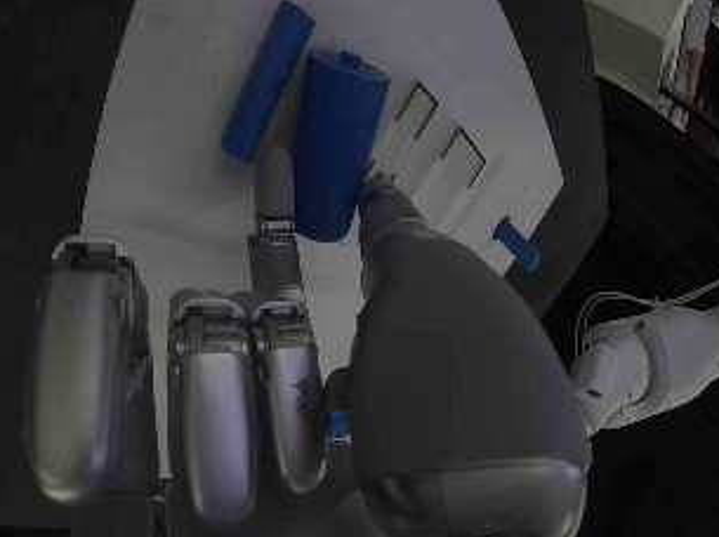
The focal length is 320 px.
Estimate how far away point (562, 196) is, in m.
0.334
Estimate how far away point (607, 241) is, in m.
1.036
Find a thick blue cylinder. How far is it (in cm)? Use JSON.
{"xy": [345, 97], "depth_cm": 10.6}
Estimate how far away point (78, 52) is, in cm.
8.3
